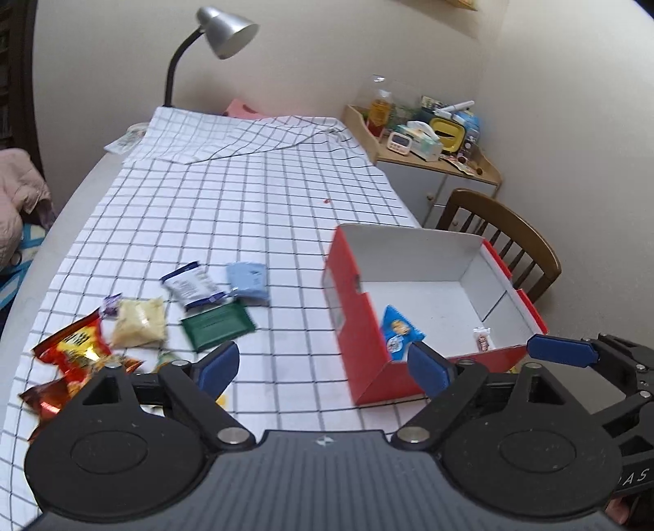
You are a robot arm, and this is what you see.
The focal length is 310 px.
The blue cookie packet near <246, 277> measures 5.2 cm across.
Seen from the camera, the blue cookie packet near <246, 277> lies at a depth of 42.7 cm.
